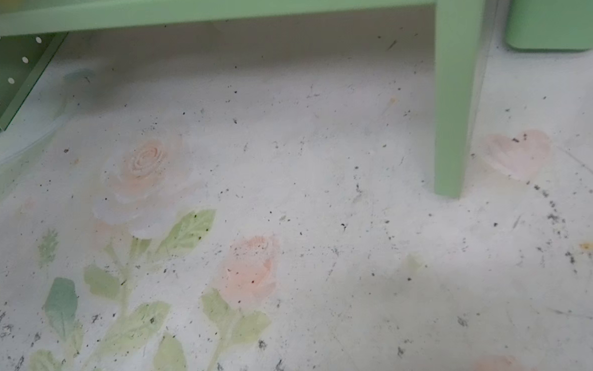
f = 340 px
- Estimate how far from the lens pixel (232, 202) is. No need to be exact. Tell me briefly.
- Looking through the camera, pixel (232, 202) is about 25 centimetres away.
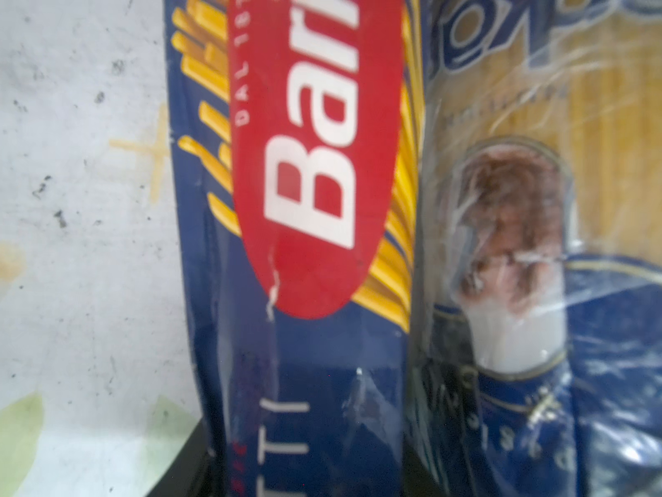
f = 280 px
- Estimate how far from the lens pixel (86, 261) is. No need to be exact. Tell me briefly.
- Looking through the camera, pixel (86, 261) is about 9 centimetres away.
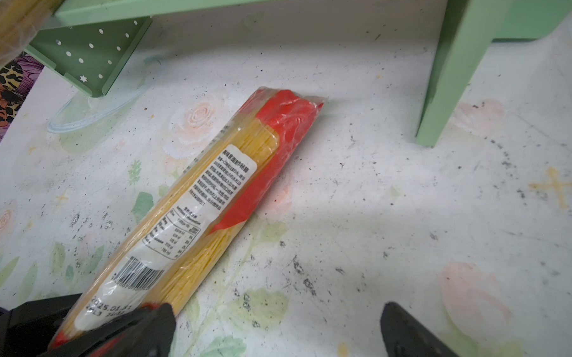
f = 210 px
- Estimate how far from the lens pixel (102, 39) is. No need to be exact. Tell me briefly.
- Looking through the camera, pixel (102, 39) is about 37 centimetres away.
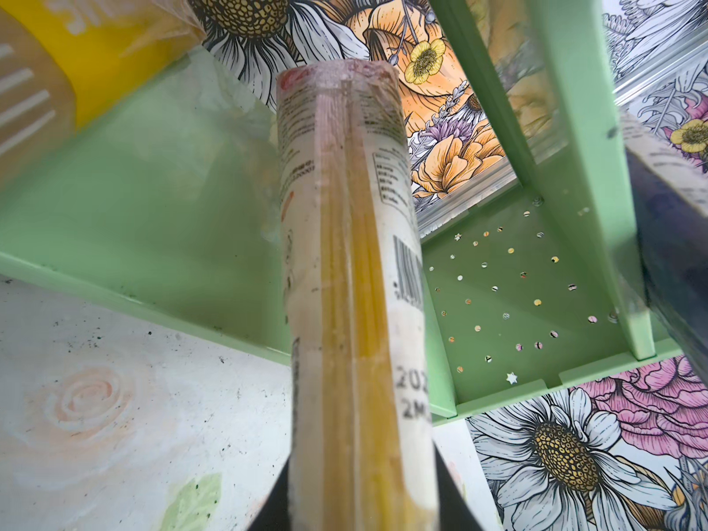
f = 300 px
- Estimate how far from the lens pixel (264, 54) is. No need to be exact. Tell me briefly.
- Looking through the camera, pixel (264, 54) is about 37 centimetres away.
